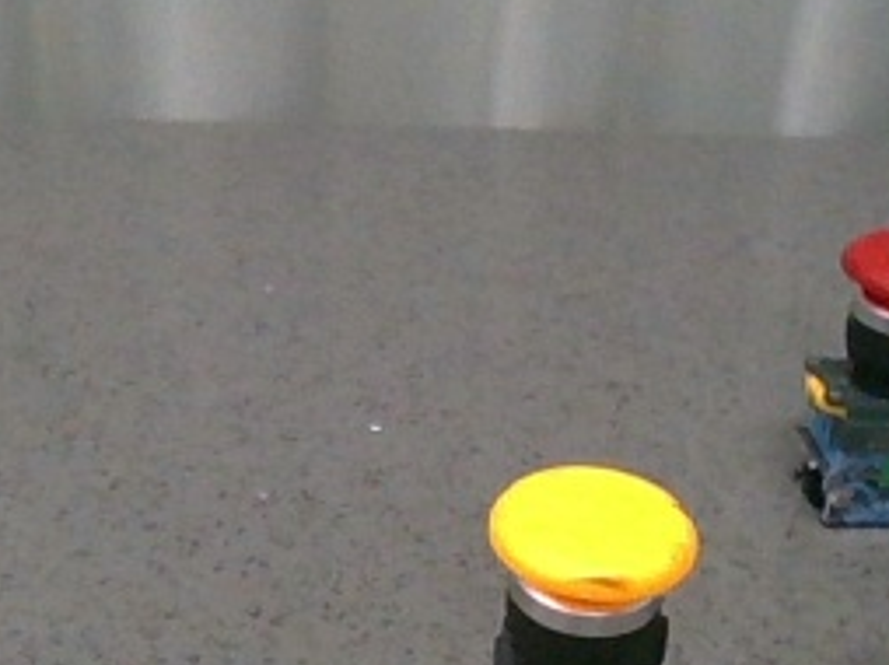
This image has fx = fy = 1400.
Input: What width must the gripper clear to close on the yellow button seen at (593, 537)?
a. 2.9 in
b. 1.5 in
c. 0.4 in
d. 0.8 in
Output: b
